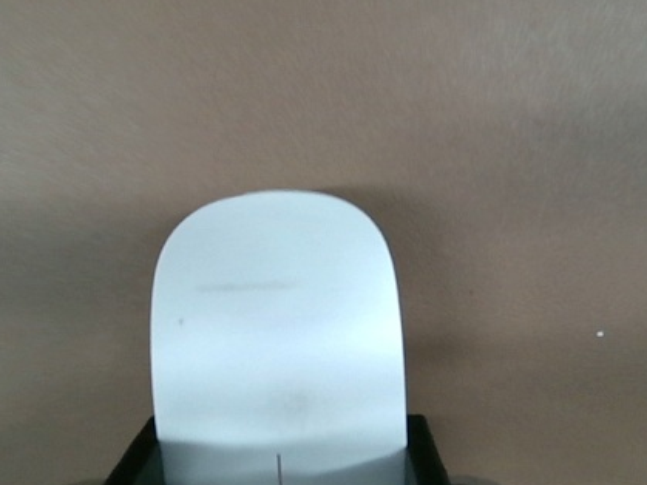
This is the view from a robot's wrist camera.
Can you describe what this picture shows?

A smooth, pale white-blue object with a rounded end sits at the bottom of the view, with black parts on either side of it, against a plain brown surface.

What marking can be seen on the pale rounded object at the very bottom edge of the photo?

A short, dark vertical line

What depth does the camera see the point located at (x=275, y=334) at? In inches, please. Use a full sentence.

In this image, the depth of the point located at (x=275, y=334) is roughly 5.7 in.

